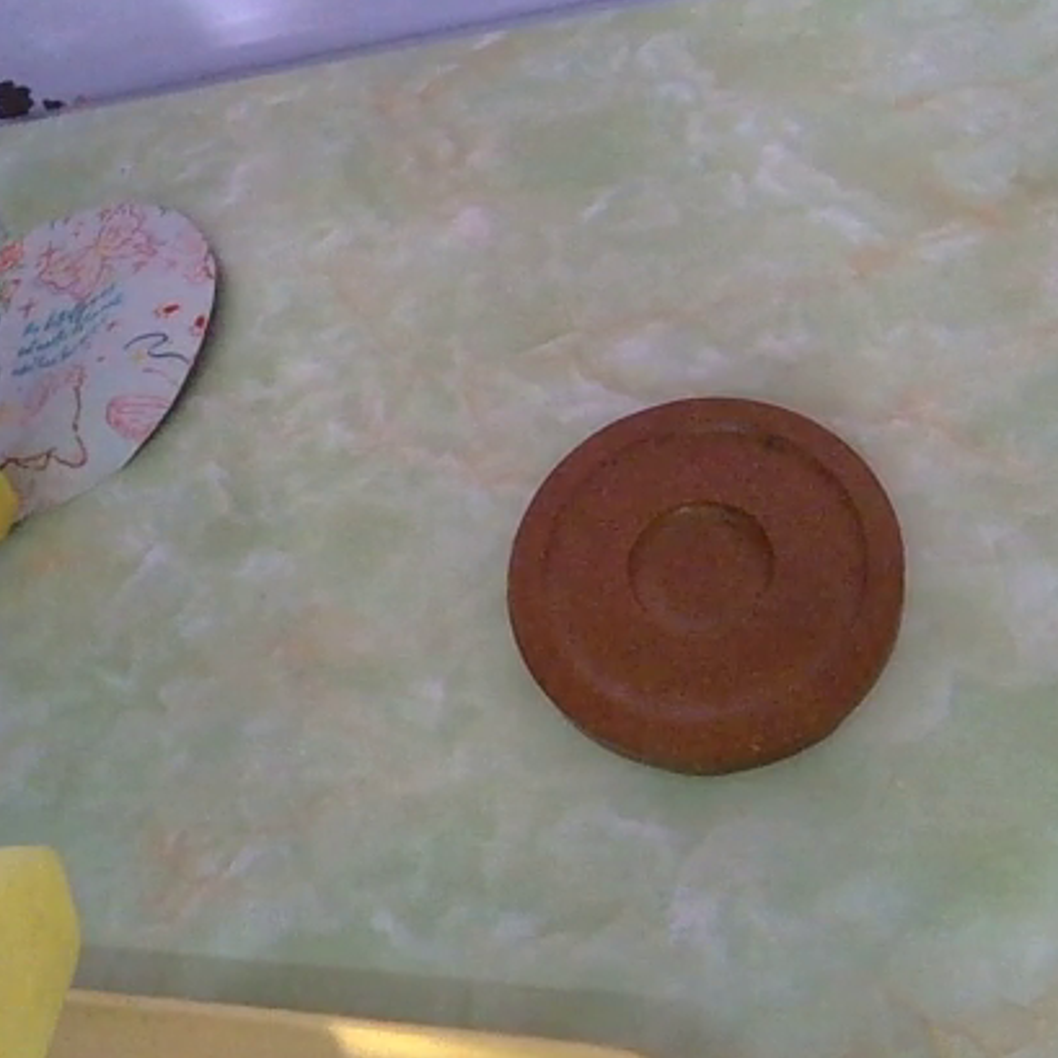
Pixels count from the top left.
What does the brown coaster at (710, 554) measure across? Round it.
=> approximately 11 cm
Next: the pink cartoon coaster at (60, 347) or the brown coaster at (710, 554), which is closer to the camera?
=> the brown coaster
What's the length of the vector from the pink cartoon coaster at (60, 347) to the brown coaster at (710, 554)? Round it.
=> approximately 29 cm
